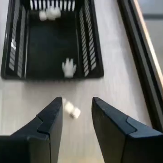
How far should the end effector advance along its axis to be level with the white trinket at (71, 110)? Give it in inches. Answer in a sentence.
Measured along the approach axis, the fingertips are short of the white trinket at (71, 110) by 3.1 in.
